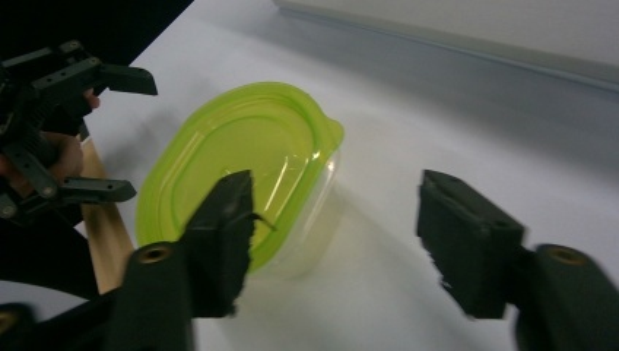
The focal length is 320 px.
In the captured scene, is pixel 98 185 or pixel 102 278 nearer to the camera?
pixel 98 185

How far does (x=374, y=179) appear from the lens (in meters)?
0.181

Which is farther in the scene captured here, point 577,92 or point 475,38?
point 475,38

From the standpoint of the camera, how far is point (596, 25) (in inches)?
5.87

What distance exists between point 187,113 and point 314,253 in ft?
0.669

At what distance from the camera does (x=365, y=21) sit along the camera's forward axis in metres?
0.236

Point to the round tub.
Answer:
[241,141]

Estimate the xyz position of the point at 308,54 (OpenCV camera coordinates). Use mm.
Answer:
(0, -101, 266)

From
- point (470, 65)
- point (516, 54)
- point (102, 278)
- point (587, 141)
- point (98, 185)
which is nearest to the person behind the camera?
point (587, 141)

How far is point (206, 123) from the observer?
0.613 feet

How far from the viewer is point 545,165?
5.68 inches

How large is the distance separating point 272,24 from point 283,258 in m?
0.241

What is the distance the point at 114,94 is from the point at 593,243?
18.52 inches

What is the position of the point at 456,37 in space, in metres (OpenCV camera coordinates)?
(0.087, -0.081, 0.187)

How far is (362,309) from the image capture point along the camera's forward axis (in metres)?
0.150

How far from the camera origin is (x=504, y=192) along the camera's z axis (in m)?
0.147

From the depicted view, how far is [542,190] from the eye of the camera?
0.459 feet

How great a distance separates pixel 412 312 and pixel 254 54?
0.258 meters
